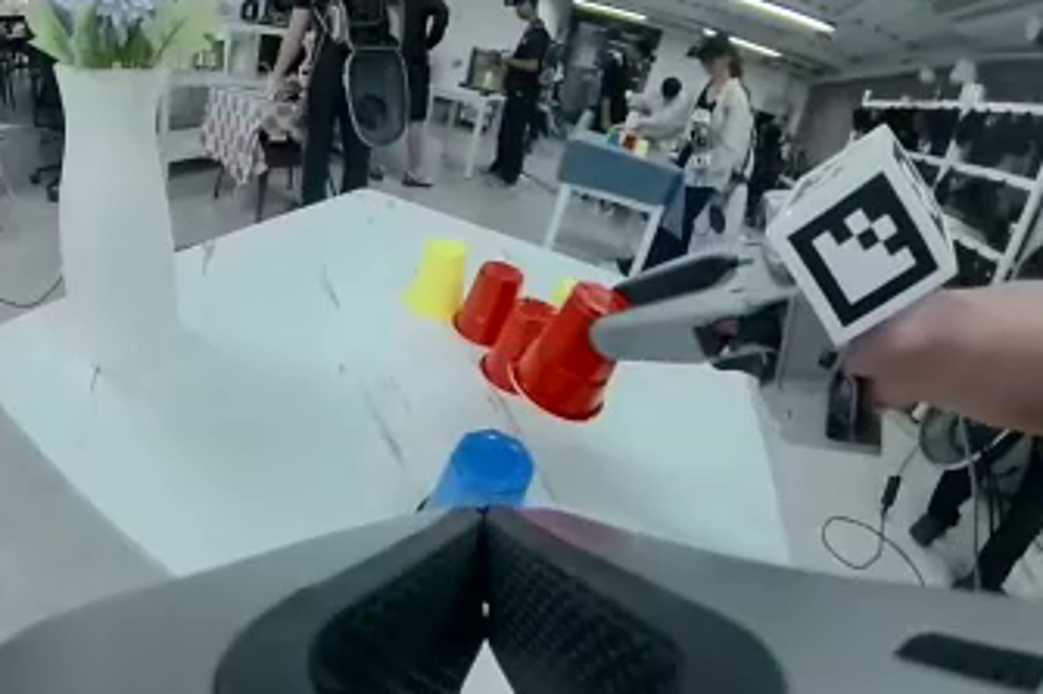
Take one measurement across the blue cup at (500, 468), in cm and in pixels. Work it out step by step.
Real size ≈ 5.1 cm
Edge pixels: (443, 468), (533, 468)
Apparent size = 533 − 443 = 90 px
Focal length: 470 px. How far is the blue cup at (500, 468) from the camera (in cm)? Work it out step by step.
Distance = focal length × real size ÷ apparent size = 470 × 5.1 ÷ 90 = 26.6 cm
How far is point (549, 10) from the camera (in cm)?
484.7
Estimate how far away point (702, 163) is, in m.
2.470
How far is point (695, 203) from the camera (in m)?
2.536
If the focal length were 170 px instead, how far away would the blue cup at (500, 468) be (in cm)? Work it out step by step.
Distance = focal length × real size ÷ apparent size = 170 × 5.1 ÷ 90 = 9.6 cm
